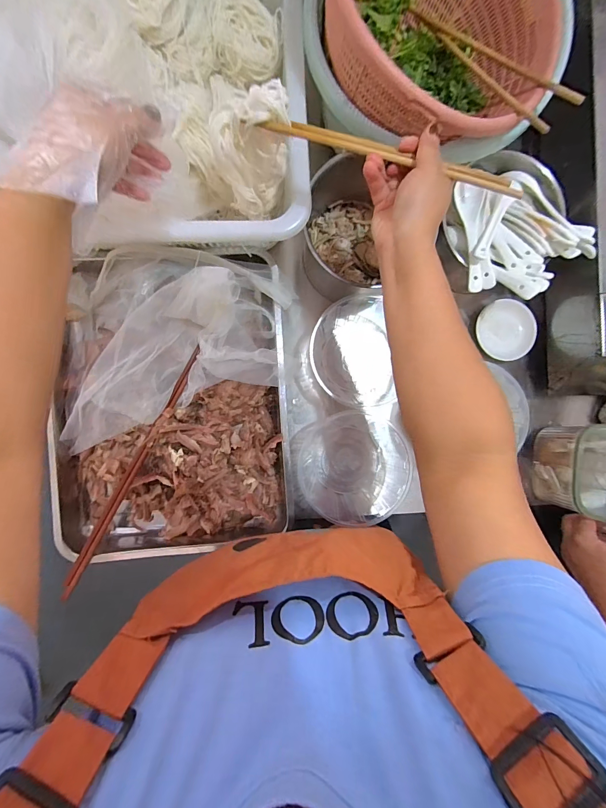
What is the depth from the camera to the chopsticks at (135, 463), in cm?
48.0
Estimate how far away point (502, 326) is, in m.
0.537
